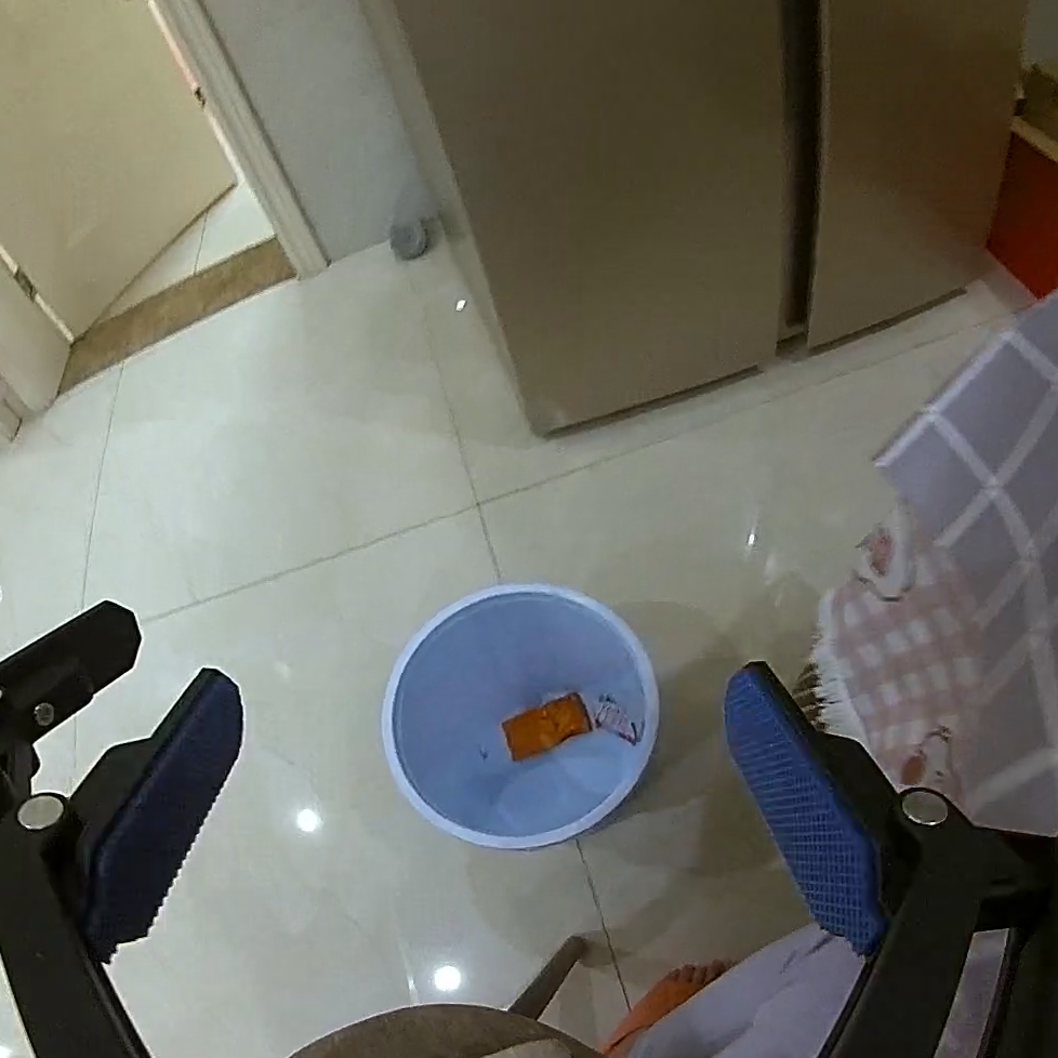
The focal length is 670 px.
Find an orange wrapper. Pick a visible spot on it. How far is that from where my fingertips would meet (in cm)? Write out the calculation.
Where the fingertips would meet: at (489, 675), depth ≈ 12.9 cm
Orange wrapper: at (543, 726), depth ≈ 75.7 cm
Ahead = object depth - fingertip depth = 75.7 - 12.9 = 62.8 cm
Right of the fingertips ≈ 6.9 cm
Down from the fingertips ≈ 24.2 cm
Total distance = √(ahead² + right² + down²) = √(62.8² + 6.9² + 24.2²) = 67.7 cm
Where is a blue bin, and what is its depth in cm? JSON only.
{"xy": [419, 658], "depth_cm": 62.0}
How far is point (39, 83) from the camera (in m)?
1.292
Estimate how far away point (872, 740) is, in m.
0.293
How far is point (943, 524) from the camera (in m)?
0.171
